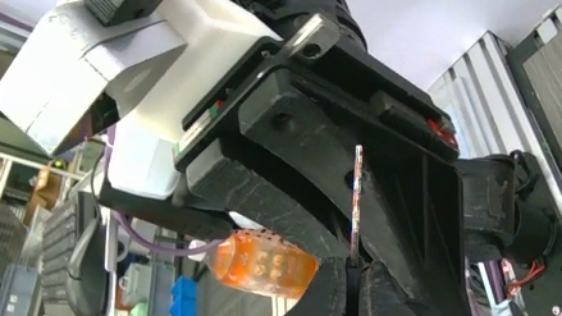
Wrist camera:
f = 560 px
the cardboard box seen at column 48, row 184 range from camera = 3956 millimetres.
